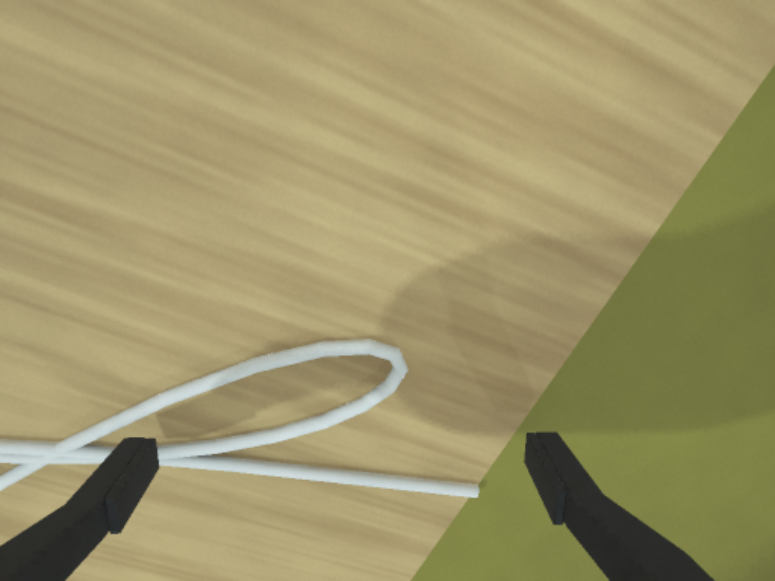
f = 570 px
(1) What's the fingertip-to-target distance if the target is the point at (766, 543)? [centimeters] A rough figure will do. Tell me briefly.
Solution: That's about 15 cm.
(2) Q: lateral offset of the point at (759, 524) from the end effector's fingertips. [centimeters] A rough figure will do. Tell me briefly.
Solution: Approximately 14 cm to the right.
(3) Need to align with the point at (292, 490): what's my horizontal and vertical correction? [centimeters] A rough figure will do. Tell me briefly.
Solution: 2 cm to the left and 2 cm down.
(4) On the wrist camera, does the arm need to shift up or down to be pointed dead at the point at (759, 524)? Tell me briefly.
Solution: Shift down, then it points at the point at (759, 524).
